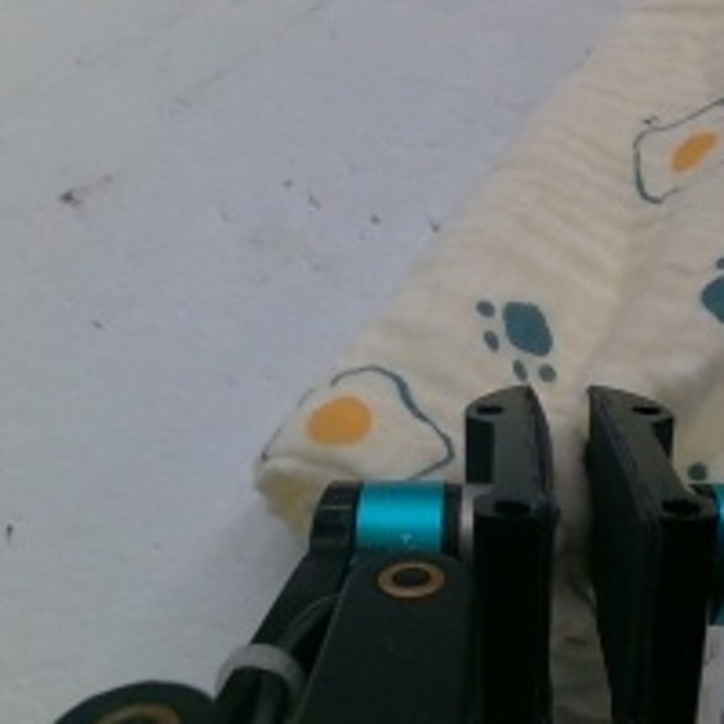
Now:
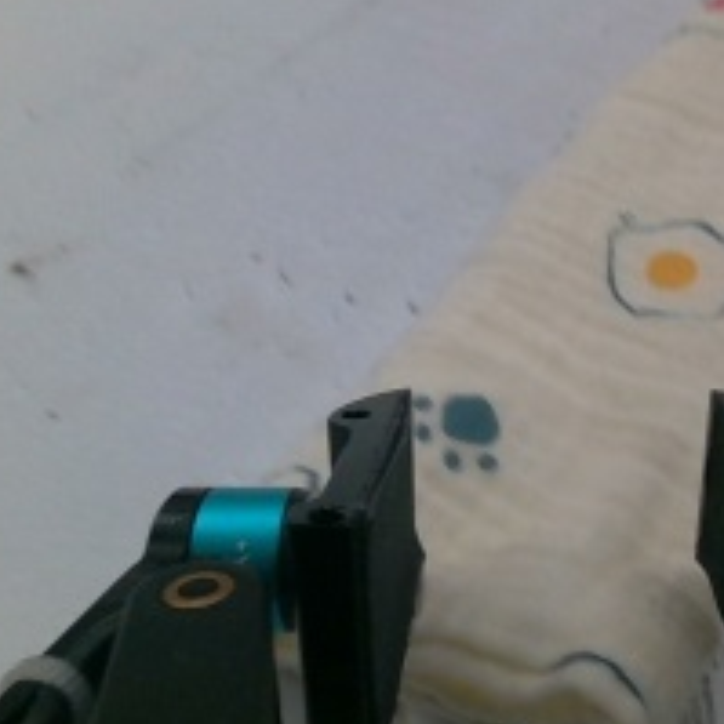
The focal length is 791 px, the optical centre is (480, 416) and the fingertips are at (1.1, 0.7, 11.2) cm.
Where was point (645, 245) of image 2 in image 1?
[670, 141]
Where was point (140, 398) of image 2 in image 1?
[178, 309]
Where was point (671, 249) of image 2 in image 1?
[693, 134]
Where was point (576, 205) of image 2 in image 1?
[601, 114]
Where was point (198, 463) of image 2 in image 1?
[233, 368]
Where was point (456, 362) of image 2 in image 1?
[507, 264]
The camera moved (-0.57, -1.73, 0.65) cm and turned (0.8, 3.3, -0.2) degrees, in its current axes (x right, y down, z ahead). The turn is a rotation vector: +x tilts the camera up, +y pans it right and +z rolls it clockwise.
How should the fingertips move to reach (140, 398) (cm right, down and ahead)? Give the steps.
Match in image 1: (178, 309)
Lens distortion: small
With the camera's turn undone = (178, 309) rotated by (-0.8, -3.3, 0.2) degrees = (126, 317)
Shift in y = 317 - 398 = -81 px
Pixels from centre = 317 - 416 = -99 px
Depth = (focal length · move down - pixels from centre · move ahead) / shift = (791 · (-1.73) - (-99) · 0.65) / (-81) = (-1368.43 - (-64.35)) / (-81) = -1304.08 / (-81) = 16.1 cm
Right of the camera = (x - centre x) · depth / focal length = (140 - 480) · 16.1 / 791 = -6.9 cm
Down from the camera = (y - centre y) · depth / focal length = (398 - 416) · 16.1 / 791 = -0.4 cm
From the fingertips = (right, down, depth) - fingertips = (-6.9, -0.4, 16.1) - (1.1, 0.7, 11.2) = (-8.0, -1.1, 4.9) cm
If I closed now, would that point be between the fingertips? no
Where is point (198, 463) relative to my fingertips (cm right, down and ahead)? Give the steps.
Match in image 1: (233, 368)
Lens distortion: small
With the camera's turn undone = (233, 368) rotated by (-0.8, -3.3, 0.2) degrees = (182, 377)
Shift in y = 377 - 463 = -86 px
Pixels from centre = 377 - 416 = -39 px
Depth = (focal length · move down - pixels from centre · move ahead) / shift = (791 · (-1.73) - (-39) · 0.65) / (-86) = (-1368.43 - (-25.35)) / (-86) = -1343.08 / (-86) = 15.6 cm
Right of the camera = (x - centre x) · depth / focal length = (198 - 480) · 15.6 / 791 = -5.6 cm
Down from the camera = (y - centre y) · depth / focal length = (463 - 416) · 15.6 / 791 = 0.9 cm
From the fingertips = (right, down, depth) - fingertips = (-5.6, 0.9, 15.6) - (1.1, 0.7, 11.2) = (-6.7, 0.2, 4.4) cm
If I closed now, would that point be between the fingertips? no
